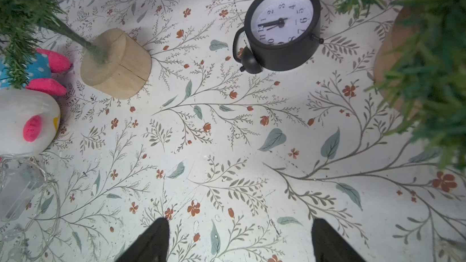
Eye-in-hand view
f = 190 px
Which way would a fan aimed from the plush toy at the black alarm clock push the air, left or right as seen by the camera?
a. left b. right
b
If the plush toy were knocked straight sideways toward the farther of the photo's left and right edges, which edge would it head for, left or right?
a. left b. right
b
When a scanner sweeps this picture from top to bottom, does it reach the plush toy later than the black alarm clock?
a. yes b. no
a
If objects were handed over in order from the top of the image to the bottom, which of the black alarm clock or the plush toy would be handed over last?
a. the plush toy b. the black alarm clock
a
